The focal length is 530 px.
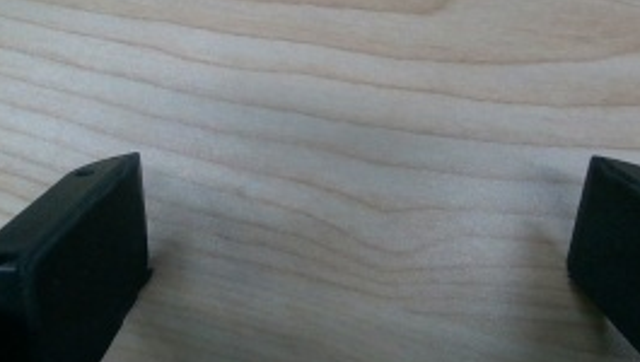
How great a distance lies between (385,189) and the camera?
0.108 meters

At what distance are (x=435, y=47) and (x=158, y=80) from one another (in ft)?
0.216

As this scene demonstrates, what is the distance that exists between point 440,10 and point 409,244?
6.2cm

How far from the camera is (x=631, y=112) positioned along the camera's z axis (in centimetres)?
11.8

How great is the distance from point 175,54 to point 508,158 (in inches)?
3.12

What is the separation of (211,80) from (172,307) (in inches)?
2.03

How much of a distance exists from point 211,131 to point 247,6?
0.037m

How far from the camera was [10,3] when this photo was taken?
129 mm

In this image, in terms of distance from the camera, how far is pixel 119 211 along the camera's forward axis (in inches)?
3.13

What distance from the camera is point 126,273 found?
0.083 meters

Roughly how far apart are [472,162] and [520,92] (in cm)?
2.2

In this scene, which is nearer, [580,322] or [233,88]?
[580,322]

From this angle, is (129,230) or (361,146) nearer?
(129,230)

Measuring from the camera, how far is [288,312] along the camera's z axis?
97 mm

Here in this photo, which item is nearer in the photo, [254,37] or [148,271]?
[148,271]

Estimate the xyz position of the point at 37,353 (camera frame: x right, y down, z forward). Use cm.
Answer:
(-3.3, 2.0, 6.1)

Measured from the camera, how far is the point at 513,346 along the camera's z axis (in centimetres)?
9.6

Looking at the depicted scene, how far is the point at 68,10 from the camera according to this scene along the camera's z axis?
0.422ft

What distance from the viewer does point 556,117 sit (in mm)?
117

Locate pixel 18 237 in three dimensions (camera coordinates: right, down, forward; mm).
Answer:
(-37, 7, 63)

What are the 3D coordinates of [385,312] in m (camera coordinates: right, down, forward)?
(0.012, 0.024, 0.098)
